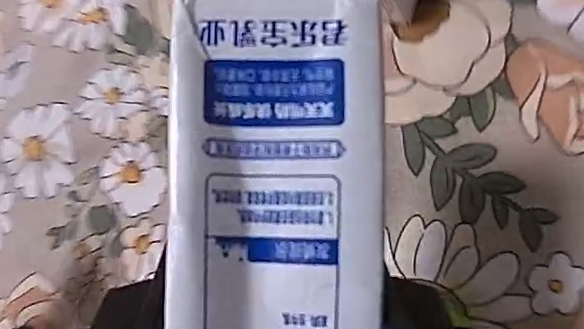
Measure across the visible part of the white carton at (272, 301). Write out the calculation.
Actual size ~ 3.6 cm
Edge pixels: (166, 300), (381, 304)
Apparent size = sqrt((381 - 166)**2 + (304 - 300)**2) = 215 px
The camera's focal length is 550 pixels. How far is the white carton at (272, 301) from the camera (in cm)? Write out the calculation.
Distance from the camera = focal length * actual size / apparent size = 550 * 3.6 / 215 = 9.2 cm
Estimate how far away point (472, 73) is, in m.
0.221
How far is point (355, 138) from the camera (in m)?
0.093
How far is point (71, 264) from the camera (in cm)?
27.7
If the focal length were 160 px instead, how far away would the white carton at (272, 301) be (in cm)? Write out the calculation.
Distance from the camera = focal length * actual size / apparent size = 160 * 3.6 / 215 = 2.7 cm
